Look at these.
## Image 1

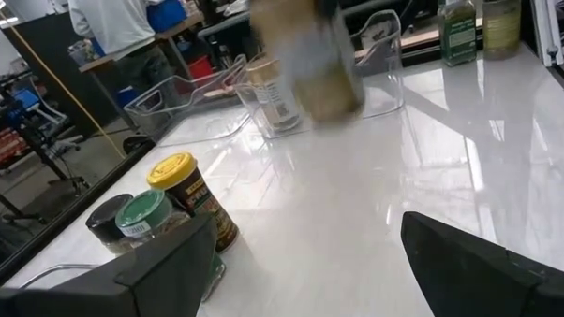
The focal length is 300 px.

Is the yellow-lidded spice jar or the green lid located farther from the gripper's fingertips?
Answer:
The yellow-lidded spice jar.
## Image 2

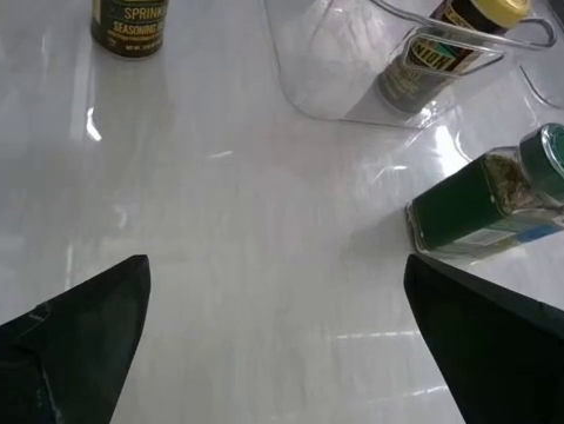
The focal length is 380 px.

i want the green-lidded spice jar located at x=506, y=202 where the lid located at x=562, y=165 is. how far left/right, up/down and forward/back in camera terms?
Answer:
2cm right, 2cm up, 2cm back.
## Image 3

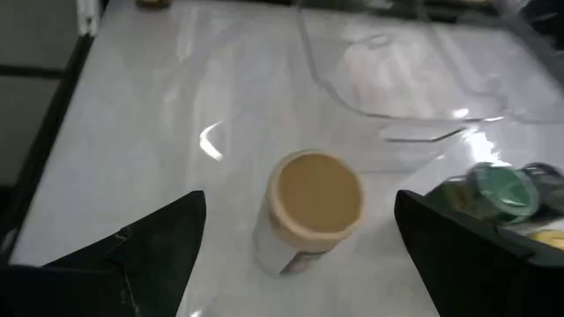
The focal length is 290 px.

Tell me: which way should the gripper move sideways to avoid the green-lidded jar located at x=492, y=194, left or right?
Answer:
Left.
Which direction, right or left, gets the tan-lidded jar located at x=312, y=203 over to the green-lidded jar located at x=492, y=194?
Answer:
Right.
